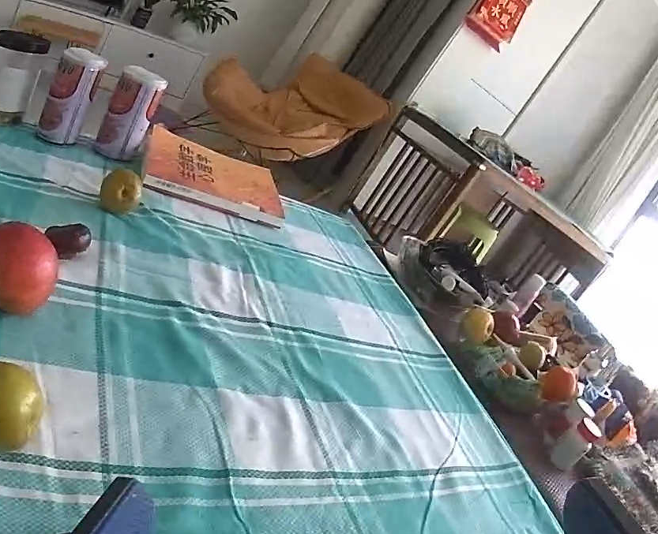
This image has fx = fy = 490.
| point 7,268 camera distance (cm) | 27.3 |
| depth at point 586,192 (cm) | 300.2 |
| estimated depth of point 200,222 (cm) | 57.6 |
